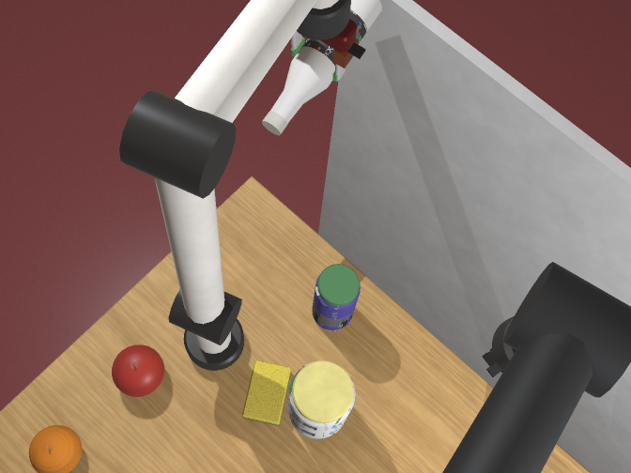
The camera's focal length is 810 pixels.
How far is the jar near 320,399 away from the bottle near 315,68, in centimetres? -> about 43.5 cm
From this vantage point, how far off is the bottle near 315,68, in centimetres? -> about 107.2 cm
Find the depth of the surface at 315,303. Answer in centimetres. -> about 118.6 cm
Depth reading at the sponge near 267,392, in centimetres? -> about 119.9 cm
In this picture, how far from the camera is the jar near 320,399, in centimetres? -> about 107.1 cm
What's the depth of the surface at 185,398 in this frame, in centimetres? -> about 121.6 cm
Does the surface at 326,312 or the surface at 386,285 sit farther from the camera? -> the surface at 386,285
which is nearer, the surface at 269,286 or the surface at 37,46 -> the surface at 269,286
